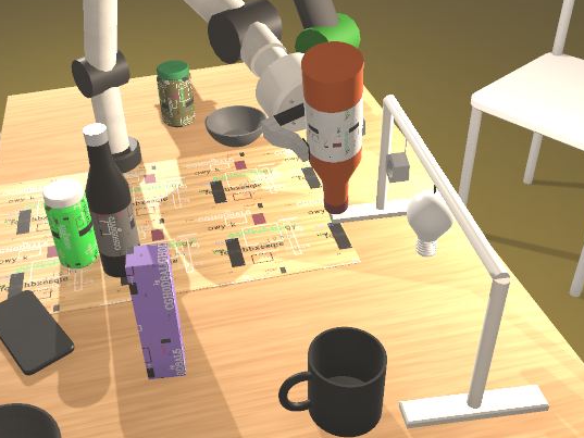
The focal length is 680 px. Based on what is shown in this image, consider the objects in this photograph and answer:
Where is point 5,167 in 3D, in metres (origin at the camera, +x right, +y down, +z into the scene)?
(-0.527, -0.094, 1.207)

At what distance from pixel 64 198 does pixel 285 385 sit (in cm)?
40.6

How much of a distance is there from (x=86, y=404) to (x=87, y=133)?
33.5 cm

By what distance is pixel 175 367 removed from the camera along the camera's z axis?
0.818m

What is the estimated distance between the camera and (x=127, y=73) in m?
1.104

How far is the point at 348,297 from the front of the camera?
0.937 m

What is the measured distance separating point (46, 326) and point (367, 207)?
1.677ft

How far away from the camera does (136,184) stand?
45.58 inches

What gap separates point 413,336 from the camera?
0.881m

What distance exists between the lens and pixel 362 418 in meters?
0.748

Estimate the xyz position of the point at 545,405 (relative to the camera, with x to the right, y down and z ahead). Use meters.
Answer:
(0.278, 0.206, 0.785)

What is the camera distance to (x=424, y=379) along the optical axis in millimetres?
827

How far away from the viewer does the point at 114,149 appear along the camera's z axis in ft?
3.831

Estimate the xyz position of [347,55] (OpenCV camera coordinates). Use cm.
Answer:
(5.3, -15.9, 66.1)

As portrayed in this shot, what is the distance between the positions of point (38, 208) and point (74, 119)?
0.307 meters

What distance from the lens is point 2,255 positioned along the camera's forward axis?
3.310 ft
